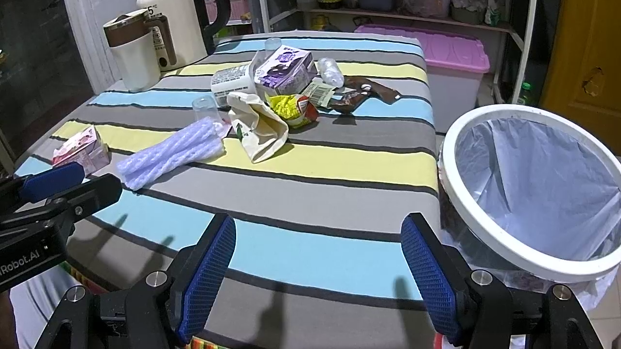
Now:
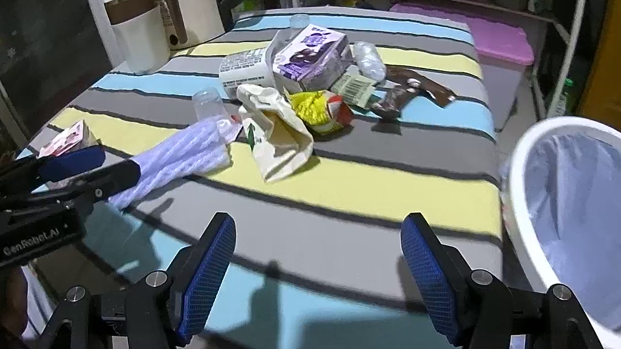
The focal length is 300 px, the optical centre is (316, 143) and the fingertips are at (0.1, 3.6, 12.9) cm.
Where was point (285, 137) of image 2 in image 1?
[267, 129]
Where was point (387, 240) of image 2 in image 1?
[349, 194]
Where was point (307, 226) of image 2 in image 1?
[287, 190]
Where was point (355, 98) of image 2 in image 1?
[320, 100]
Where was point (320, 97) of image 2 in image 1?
[292, 98]
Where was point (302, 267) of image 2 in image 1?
[285, 217]
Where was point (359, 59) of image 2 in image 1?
[322, 72]
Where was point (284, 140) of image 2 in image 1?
[266, 130]
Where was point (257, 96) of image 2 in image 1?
[245, 98]
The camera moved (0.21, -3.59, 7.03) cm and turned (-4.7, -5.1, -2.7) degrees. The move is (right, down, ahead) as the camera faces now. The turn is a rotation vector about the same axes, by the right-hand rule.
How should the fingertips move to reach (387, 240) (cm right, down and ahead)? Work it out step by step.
Match in image 1: (349, 194)
Lens distortion: too large to triangulate
Depth by eye ≈ 17.2 cm
Right of the camera ≈ 4.4 cm
Down from the camera ≈ 5.9 cm
Offset = (right, down, depth) − fingertips = (4.4, 5.9, 17.2) − (0.1, 3.6, 12.9) = (4.3, 2.3, 4.3) cm
Would closing now pinch that exact spot? no
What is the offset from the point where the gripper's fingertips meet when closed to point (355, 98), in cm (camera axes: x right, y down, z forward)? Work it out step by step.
Match in image 1: (320, 100)
Lens distortion: small
With the camera's turn undone = (320, 100) rotated by (4.7, 5.1, 2.7) degrees = (350, 75)
Disparity in y = 75 − 98 = -23 px
Pixels from centre = 75 − 143 = -68 px
Depth = (focal length × move down − pixels from centre × move ahead) / disparity = (300 × (-3.59) − (-68) × 7.03) / (-23) = (-1077 − (-478.04)) / (-23) = -598.96 / (-23) = 26.0 cm
Right of the camera = (x − centre x) × depth / focal length = (355 − 316) × 26.0 / 300 = 3.4 cm
Down from the camera = (y − centre y) × depth / focal length = (98 − 143) × 26.0 / 300 = -3.9 cm
Offset = (right, down, depth) − fingertips = (3.4, -3.9, 26.0) − (0.1, 3.6, 12.9) = (3.3, -7.5, 13.1) cm
Would closing now pinch that exact spot? no
